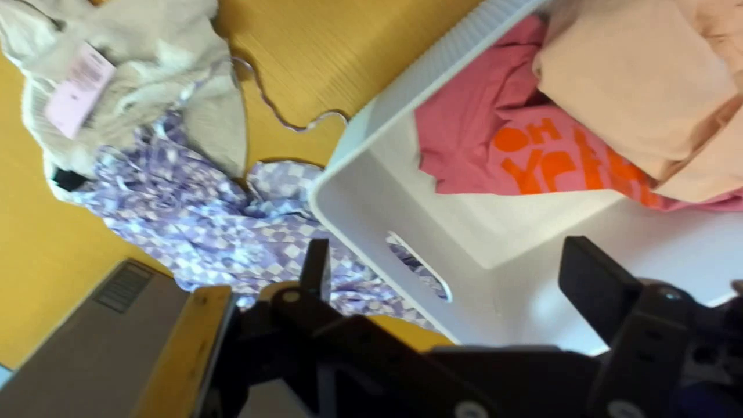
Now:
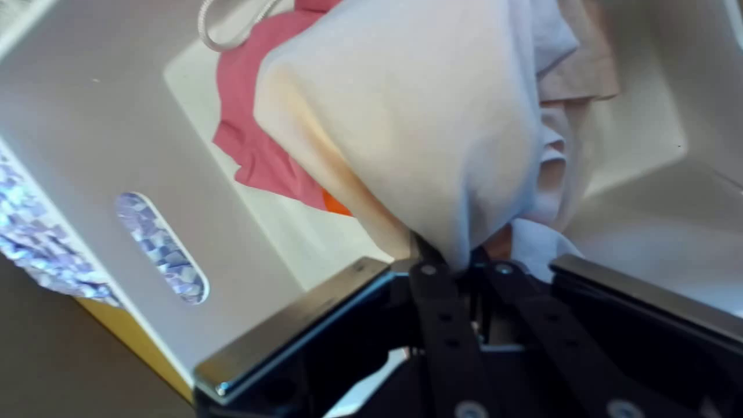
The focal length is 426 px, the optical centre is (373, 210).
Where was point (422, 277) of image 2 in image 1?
on the gripper
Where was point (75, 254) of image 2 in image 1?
hidden
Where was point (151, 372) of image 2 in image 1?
hidden
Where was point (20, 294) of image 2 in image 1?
hidden
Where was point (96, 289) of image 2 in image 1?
hidden
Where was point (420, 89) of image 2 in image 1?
out of view
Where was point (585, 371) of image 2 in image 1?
on the gripper
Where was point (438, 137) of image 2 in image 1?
out of view
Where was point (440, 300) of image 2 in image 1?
on the gripper
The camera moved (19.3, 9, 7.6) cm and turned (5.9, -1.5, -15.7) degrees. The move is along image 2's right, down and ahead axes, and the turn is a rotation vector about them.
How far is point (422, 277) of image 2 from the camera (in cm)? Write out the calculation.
In image 1: it moves with the camera, so can't triangulate
Depth: about 11.9 cm
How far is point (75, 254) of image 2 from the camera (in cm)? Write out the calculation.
In image 1: hidden, so can't triangulate
Depth: about 43.7 cm
